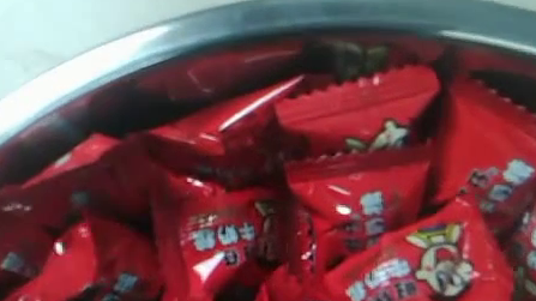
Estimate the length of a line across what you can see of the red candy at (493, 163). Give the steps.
Real size ≈ 1.9 cm
Edge pixels: (473, 199), (525, 110)
Size in pixels = √((525 - 473)² + (199 - 110)²) = 103 px
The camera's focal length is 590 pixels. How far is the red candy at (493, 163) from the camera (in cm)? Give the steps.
Distance = focal length × real size / size in pixels = 590 × 1.9 / 103 = 10.9 cm
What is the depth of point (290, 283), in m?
0.123
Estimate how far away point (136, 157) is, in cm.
12.3
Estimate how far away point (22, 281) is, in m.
0.126
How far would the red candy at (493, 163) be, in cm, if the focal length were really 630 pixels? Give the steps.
Distance = focal length × real size / size in pixels = 630 × 1.9 / 103 = 11.6 cm
